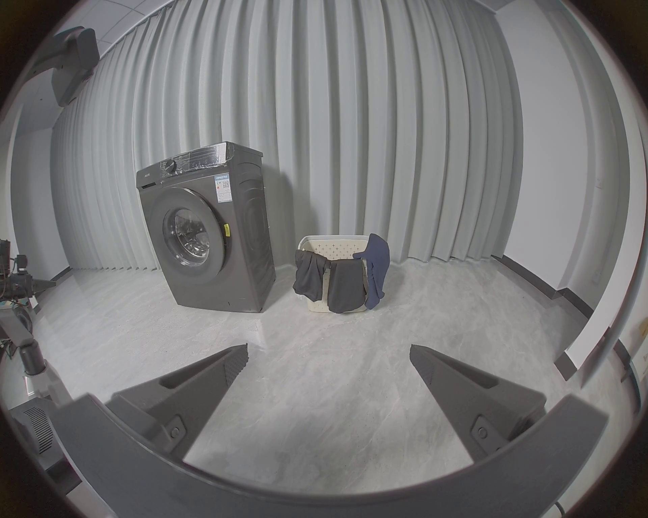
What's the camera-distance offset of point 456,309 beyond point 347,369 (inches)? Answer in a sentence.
Depth-wise, point 456,309 exceeds point 347,369 by 10 inches.

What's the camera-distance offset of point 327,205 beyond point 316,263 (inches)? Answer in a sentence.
Depth-wise, point 327,205 exceeds point 316,263 by 17 inches.

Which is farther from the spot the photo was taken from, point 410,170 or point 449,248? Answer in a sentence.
Of point 410,170 and point 449,248, the one with the larger depth is point 449,248.

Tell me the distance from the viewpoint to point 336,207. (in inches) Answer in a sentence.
Point 336,207 has a depth from the camera of 48 inches.

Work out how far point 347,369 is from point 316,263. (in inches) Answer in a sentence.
distance from point 347,369 to point 316,263 is roughly 18 inches

